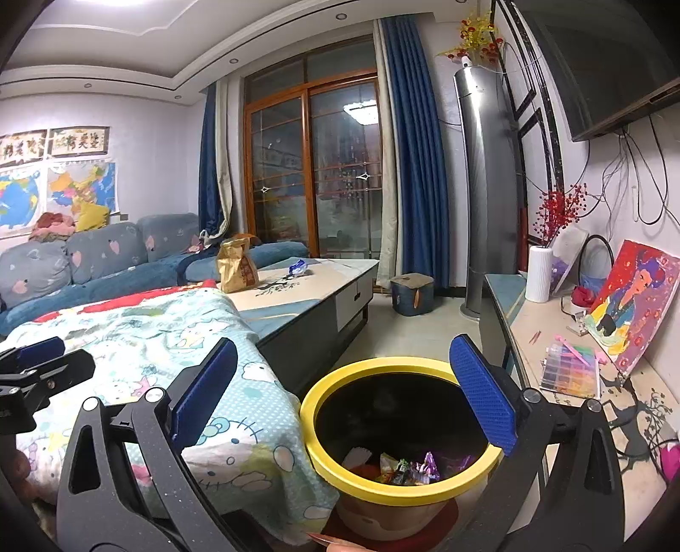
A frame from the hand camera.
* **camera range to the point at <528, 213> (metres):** 1.44
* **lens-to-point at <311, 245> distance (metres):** 2.68
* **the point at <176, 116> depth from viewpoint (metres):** 2.72
